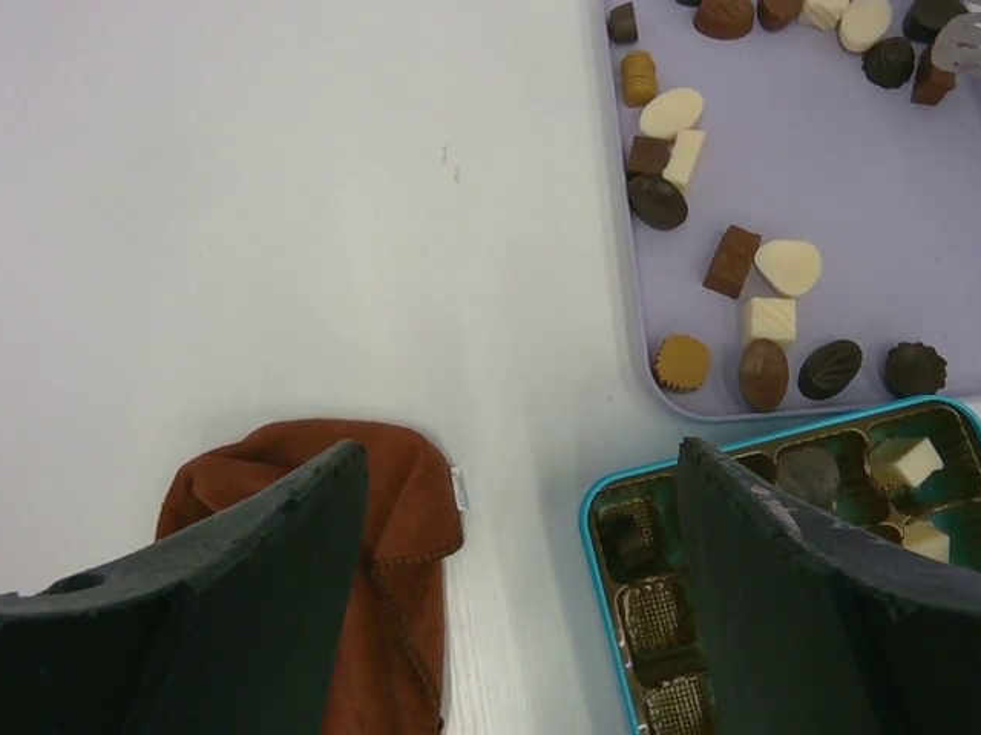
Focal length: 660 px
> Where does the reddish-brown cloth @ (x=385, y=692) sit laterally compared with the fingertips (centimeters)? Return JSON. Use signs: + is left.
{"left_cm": 6.4}
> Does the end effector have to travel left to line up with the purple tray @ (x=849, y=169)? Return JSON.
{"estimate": false}
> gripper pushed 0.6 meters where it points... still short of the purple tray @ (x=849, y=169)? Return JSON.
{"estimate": false}
